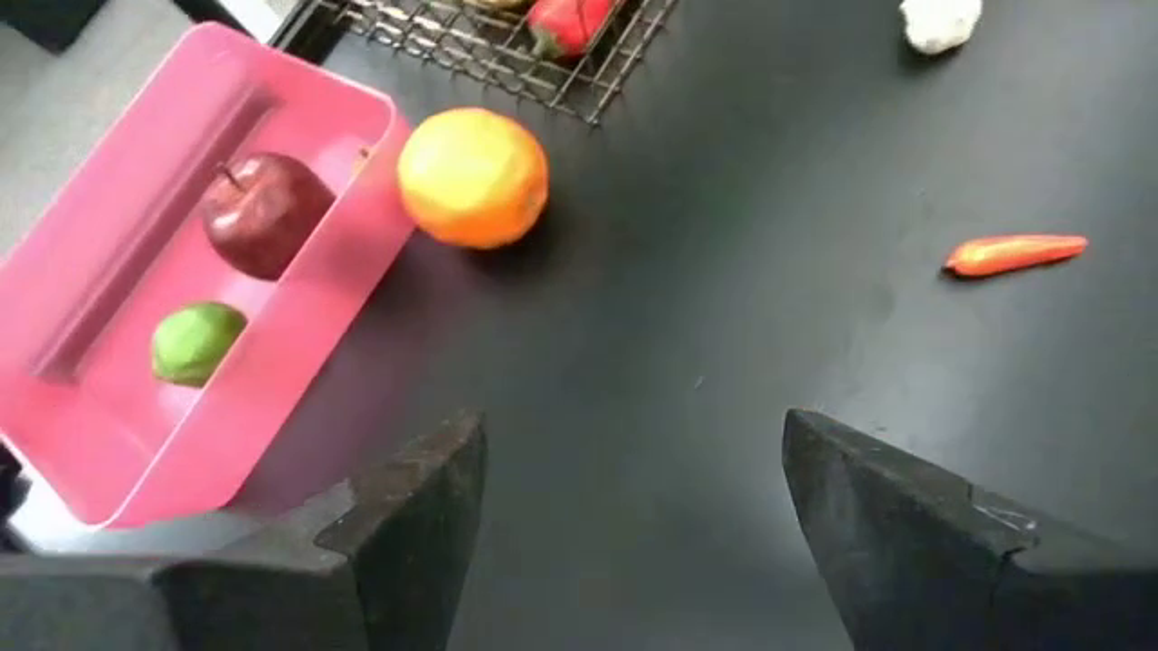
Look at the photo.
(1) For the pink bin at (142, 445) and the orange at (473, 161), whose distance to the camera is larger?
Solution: pink bin
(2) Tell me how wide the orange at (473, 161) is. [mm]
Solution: 74
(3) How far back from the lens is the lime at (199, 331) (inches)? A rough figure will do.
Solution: 13
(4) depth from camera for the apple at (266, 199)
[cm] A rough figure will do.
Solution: 29
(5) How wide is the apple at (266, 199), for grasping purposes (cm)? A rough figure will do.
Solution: 6
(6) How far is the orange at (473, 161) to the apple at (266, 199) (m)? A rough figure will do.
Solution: 0.11
